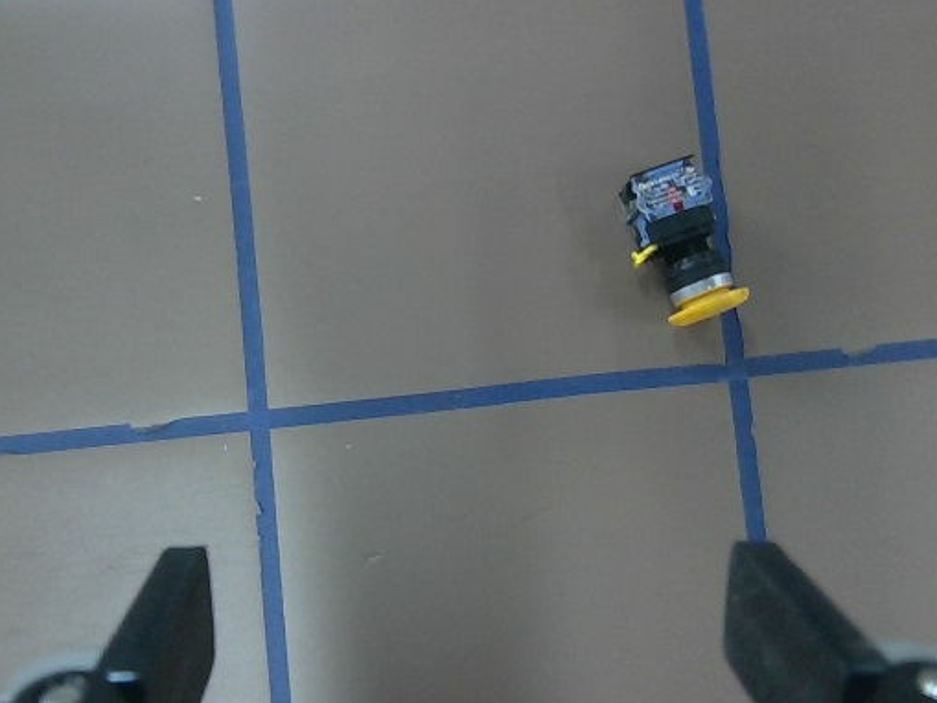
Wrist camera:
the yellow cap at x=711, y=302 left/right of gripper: right
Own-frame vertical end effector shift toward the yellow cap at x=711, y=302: up
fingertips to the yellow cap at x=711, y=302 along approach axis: 9.9in
